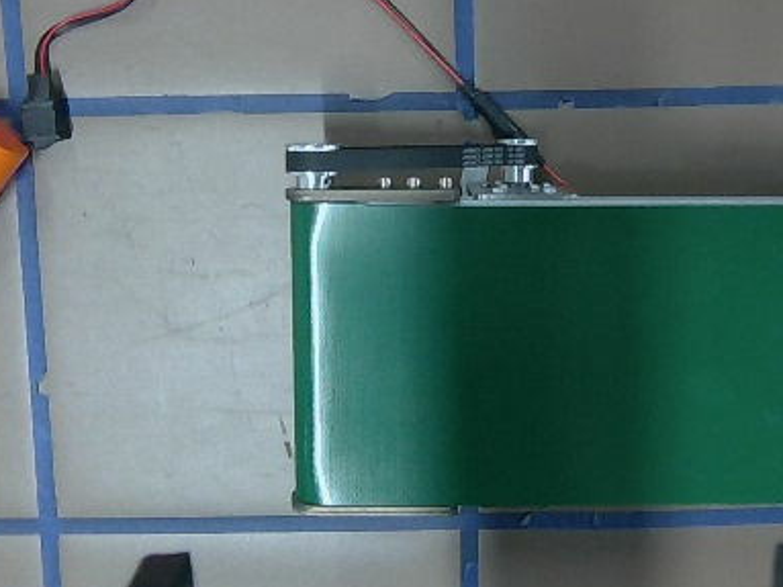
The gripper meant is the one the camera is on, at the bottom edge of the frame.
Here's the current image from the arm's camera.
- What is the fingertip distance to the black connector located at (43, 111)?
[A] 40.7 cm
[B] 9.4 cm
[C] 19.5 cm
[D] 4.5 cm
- [A]
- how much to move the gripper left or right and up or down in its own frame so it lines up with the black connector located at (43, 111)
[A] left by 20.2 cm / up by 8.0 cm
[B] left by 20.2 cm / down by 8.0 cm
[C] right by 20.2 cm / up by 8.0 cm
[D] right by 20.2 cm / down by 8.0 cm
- [A]
